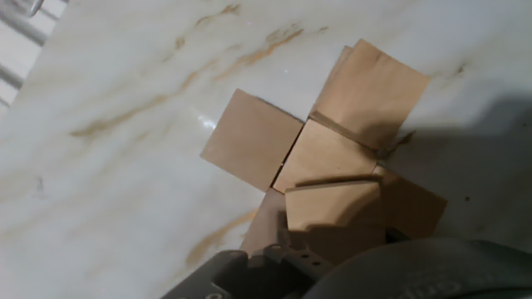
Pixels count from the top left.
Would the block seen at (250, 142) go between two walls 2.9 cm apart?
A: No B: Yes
A
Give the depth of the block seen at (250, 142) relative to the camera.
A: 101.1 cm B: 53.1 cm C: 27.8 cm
C
